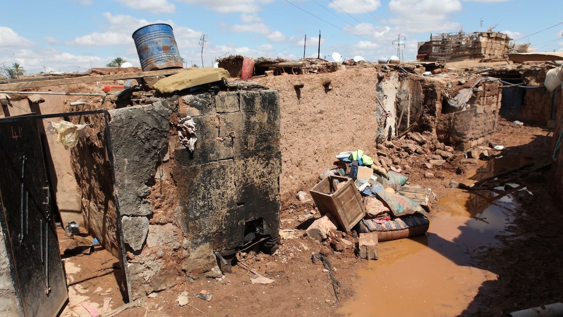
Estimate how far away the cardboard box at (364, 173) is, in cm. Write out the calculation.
Edge pixels: (357, 172), (373, 172)
Real size ≈ 34.4 cm
Apparent size = 373 - 357 = 16 px
Focal length ≈ 360 px
Distance from the camera = focal length × real size / apparent size = 360 × 34.4 / 16 = 774.0 cm
